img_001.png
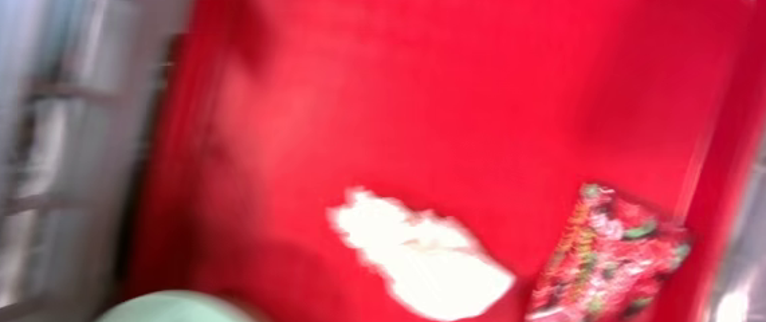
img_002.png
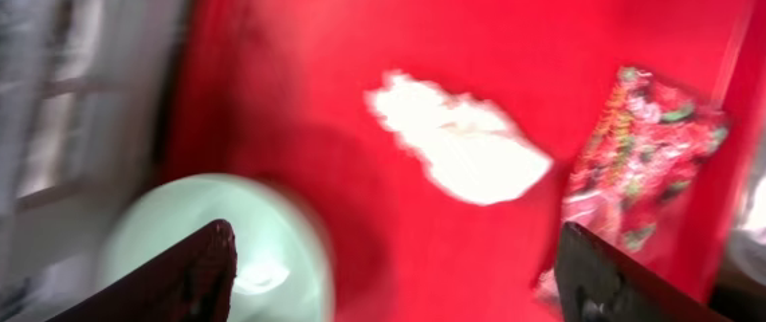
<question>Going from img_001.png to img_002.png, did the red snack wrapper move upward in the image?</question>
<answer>yes</answer>
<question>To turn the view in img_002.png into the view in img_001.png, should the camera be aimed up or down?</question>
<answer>up</answer>
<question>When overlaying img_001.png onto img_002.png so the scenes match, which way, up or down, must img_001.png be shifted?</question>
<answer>up</answer>
